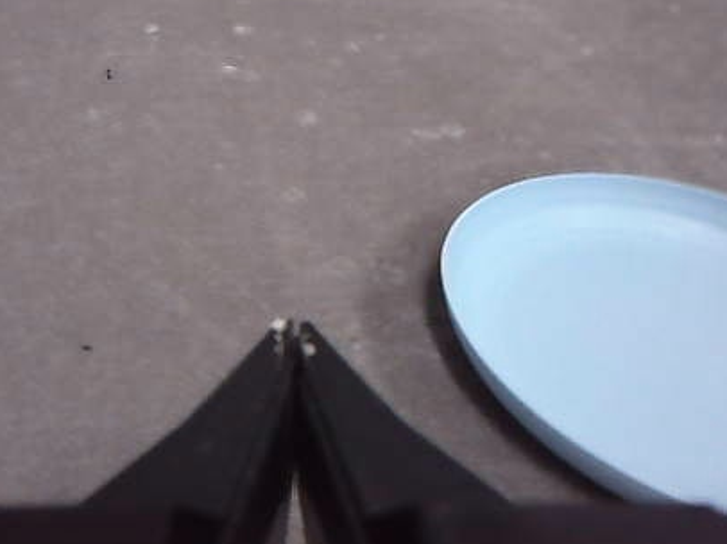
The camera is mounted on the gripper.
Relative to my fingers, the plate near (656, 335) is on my right.
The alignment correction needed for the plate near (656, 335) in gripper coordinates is 14.6 centimeters right and 10.2 centimeters down.
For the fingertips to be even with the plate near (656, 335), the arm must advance 18.4 centimeters.
